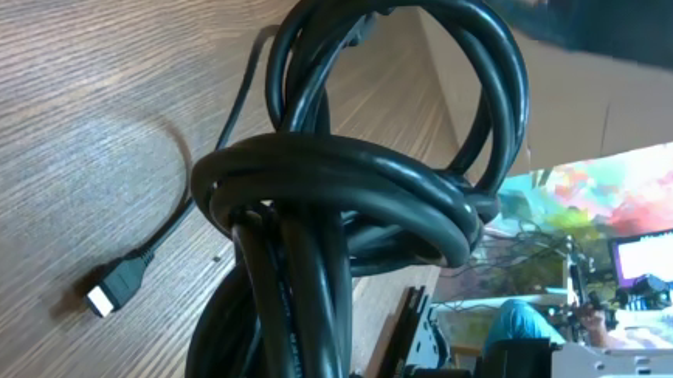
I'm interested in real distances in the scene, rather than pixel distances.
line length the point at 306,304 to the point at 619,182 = 2484 mm
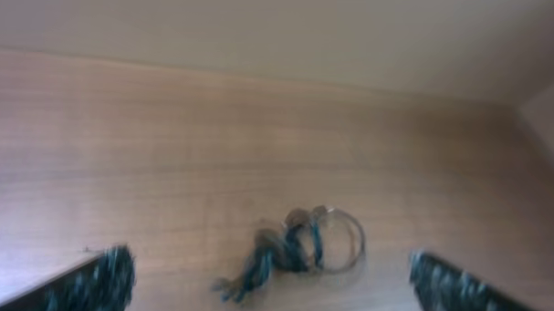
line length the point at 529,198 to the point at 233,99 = 700 mm
